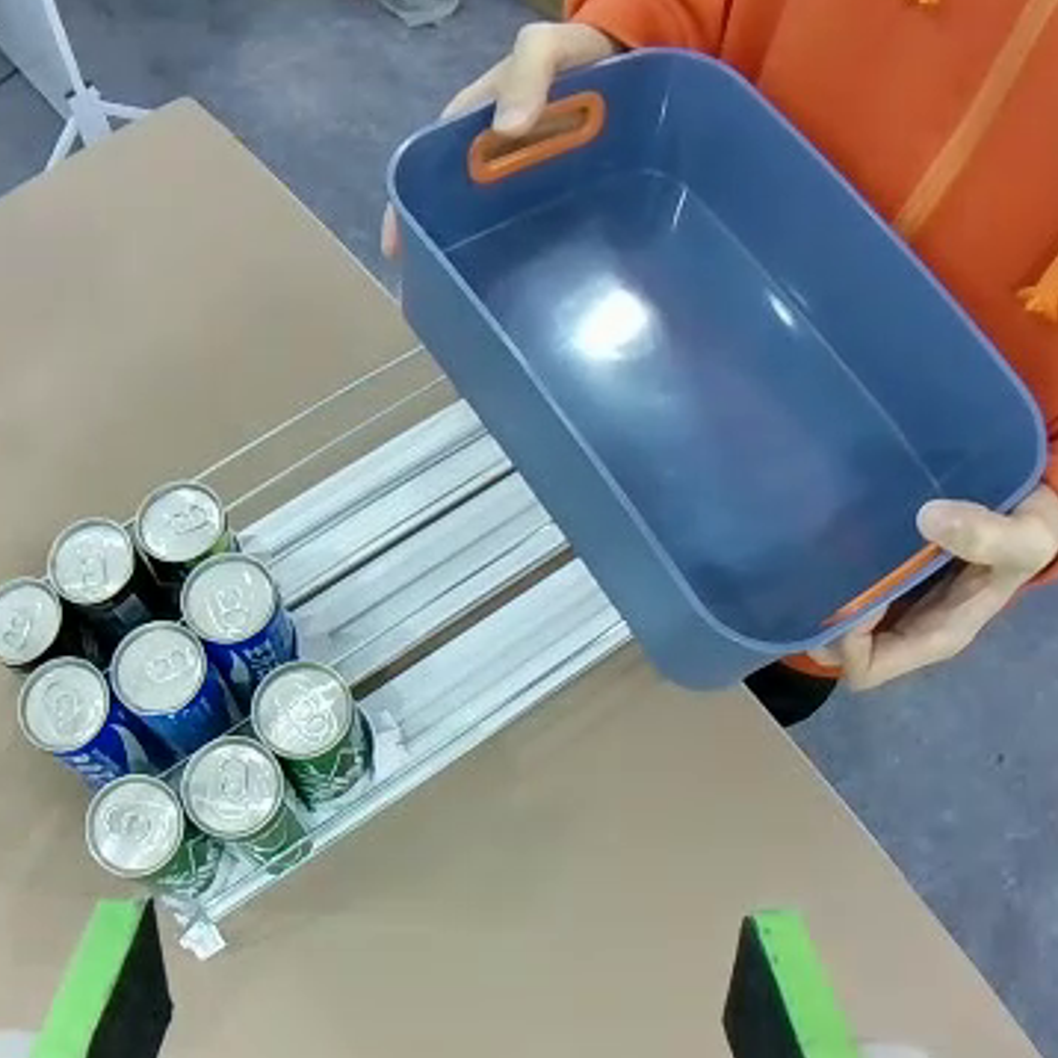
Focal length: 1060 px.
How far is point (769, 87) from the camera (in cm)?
51.0
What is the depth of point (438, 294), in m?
0.480
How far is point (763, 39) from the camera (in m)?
0.509
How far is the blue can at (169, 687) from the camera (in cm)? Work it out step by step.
Actual size ~ 5.3 cm
Edges: (125, 714), (211, 663)
Size in pixels = sqrt((211 - 125)**2 + (714 - 663)**2) = 100 px
Distance from the camera = focal length * actual size / size in pixels = 1060 * 5.3 / 100 = 56.2 cm
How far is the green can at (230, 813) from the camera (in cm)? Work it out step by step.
Actual size ~ 4.8 cm
Edges: (197, 827), (285, 792)
Size in pixels = sqrt((285 - 197)**2 + (827 - 792)**2) = 95 px
Distance from the camera = focal length * actual size / size in pixels = 1060 * 4.8 / 95 = 53.6 cm
